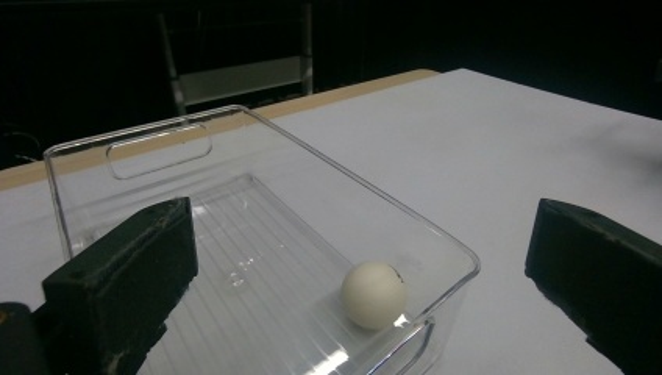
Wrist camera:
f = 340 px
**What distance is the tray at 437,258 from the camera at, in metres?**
0.190 metres

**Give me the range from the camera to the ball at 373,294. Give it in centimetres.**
19.4 centimetres

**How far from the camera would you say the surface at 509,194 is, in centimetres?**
35.4 centimetres

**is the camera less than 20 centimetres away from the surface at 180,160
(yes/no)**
no

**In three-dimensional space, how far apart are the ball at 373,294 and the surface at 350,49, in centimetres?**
265.2 centimetres

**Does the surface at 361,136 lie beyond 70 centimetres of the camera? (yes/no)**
no

